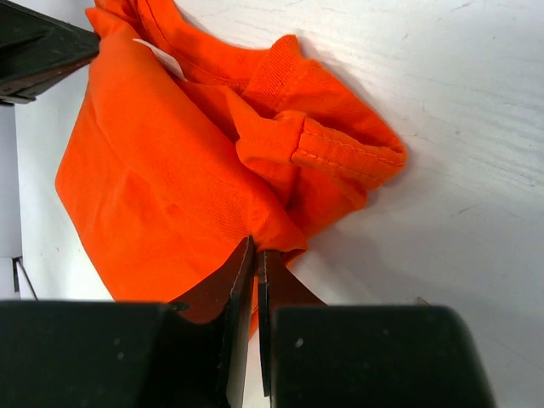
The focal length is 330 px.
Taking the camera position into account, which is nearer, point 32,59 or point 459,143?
point 459,143

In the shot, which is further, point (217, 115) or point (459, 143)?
point (217, 115)

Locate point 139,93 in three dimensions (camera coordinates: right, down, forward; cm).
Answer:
(-7.0, -6.1, 17.5)

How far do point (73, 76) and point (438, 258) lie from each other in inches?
15.64

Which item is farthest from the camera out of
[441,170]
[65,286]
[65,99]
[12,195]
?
[12,195]

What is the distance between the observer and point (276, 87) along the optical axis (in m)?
0.150

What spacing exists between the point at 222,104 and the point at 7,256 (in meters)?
0.823

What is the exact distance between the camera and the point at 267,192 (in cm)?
14.6

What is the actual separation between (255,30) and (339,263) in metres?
0.122

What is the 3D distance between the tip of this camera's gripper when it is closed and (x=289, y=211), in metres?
0.021

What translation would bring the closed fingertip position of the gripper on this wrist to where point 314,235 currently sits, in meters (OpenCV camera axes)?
(0.026, -0.004, 0.007)

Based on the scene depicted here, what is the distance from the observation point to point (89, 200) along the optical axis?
11.73 inches

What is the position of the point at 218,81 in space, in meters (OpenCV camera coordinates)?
(-0.030, -0.071, 0.183)

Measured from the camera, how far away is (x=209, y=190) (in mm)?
156

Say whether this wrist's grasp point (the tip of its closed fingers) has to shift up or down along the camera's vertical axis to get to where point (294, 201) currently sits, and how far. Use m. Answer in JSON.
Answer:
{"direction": "up", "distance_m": 0.020}

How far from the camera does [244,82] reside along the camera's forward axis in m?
0.172

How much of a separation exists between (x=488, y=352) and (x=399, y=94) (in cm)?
9.5

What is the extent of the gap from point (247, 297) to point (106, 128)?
0.491 feet

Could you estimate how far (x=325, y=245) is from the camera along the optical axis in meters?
0.153

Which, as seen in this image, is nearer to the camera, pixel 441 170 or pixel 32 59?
pixel 441 170

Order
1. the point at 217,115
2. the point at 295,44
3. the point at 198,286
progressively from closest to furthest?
the point at 198,286 → the point at 295,44 → the point at 217,115

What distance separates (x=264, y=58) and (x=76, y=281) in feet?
1.425

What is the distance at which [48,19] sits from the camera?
0.753 ft

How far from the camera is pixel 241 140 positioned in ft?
0.470

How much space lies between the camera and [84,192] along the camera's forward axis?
12.00 inches

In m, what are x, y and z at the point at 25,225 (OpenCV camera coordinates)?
(-0.495, 0.033, 0.659)

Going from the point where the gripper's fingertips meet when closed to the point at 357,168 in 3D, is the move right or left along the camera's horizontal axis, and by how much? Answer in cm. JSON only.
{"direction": "right", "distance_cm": 3.8}
